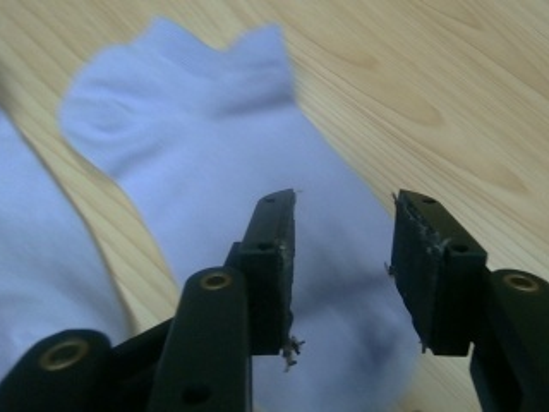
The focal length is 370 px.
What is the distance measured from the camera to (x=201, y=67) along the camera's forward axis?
177mm

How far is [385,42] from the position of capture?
7.27 inches

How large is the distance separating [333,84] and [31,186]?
0.14 meters

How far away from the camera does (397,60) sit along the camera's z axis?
18.2 cm

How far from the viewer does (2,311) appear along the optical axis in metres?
0.13

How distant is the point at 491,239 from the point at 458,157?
0.133 ft

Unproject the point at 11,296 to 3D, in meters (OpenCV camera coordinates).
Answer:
(-0.086, 0.030, 0.130)

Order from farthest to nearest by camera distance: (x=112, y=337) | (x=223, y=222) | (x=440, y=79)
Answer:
1. (x=440, y=79)
2. (x=223, y=222)
3. (x=112, y=337)

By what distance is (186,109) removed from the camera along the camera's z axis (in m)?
0.17

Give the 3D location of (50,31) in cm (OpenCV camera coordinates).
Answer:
(-10.2, -8.0, 18.0)

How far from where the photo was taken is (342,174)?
16.3 cm

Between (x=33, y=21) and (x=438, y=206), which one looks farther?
(x=33, y=21)

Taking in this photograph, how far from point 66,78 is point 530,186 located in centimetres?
21.7

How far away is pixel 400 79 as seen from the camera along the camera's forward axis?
17.8 cm

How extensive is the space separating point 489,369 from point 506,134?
0.15m

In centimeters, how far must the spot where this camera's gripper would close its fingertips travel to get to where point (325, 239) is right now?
4.4

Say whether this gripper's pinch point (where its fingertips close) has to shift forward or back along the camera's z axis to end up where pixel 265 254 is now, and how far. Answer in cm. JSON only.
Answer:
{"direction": "back", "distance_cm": 3.8}

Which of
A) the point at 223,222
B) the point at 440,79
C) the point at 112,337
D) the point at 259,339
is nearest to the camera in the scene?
the point at 259,339

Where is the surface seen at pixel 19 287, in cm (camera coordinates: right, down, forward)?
(-8.4, 2.7, 13.1)

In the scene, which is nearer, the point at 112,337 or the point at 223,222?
the point at 112,337

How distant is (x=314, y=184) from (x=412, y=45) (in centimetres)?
9.3

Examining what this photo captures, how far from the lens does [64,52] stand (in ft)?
0.58

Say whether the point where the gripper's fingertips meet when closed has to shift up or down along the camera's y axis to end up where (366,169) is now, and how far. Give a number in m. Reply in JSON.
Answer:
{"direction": "up", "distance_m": 0.023}

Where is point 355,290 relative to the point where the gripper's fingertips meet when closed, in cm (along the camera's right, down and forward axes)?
(1.4, 2.8, 3.7)

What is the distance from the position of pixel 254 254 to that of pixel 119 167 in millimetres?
110

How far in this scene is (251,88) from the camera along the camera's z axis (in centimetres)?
17.4

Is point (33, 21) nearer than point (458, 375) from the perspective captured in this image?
No
